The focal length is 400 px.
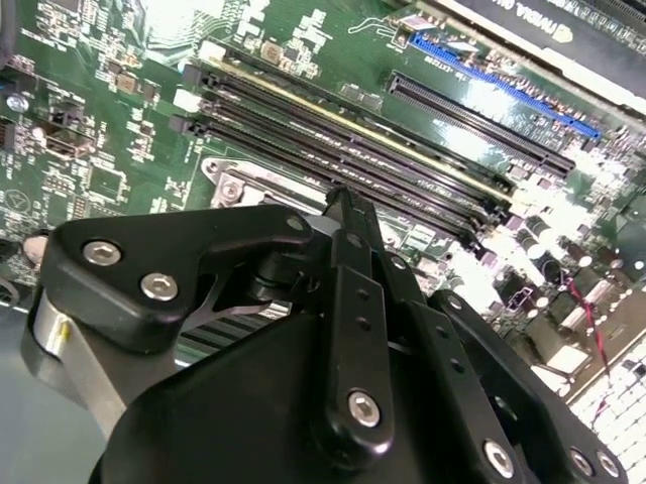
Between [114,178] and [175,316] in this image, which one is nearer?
[175,316]

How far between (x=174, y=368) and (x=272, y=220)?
49mm

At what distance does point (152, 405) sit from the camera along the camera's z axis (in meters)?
0.058

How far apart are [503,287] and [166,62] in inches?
7.87

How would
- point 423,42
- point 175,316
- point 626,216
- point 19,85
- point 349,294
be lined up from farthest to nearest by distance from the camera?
point 626,216
point 19,85
point 423,42
point 349,294
point 175,316

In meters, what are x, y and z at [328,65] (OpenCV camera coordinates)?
(0.003, -0.073, 0.166)

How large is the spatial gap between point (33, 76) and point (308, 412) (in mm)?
189

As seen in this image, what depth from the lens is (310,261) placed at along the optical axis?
0.114 meters

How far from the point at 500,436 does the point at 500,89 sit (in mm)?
146

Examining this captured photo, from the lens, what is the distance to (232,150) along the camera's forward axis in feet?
0.608

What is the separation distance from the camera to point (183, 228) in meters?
0.091

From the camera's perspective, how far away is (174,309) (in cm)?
7.1

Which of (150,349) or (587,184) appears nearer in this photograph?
(150,349)

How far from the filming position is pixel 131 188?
19.5 cm

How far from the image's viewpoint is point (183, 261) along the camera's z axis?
0.268 feet

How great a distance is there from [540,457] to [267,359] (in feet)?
0.201

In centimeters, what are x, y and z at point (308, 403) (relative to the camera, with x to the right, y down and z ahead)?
(-0.2, 2.9, 7.0)

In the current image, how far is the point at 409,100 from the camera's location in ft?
0.536

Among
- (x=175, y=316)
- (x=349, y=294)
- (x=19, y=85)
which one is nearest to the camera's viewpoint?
(x=175, y=316)

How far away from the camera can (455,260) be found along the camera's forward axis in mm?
210

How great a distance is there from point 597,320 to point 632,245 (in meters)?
0.042

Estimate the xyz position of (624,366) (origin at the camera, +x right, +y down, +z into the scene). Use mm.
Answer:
(143, 60, 186)

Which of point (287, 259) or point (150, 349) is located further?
point (287, 259)
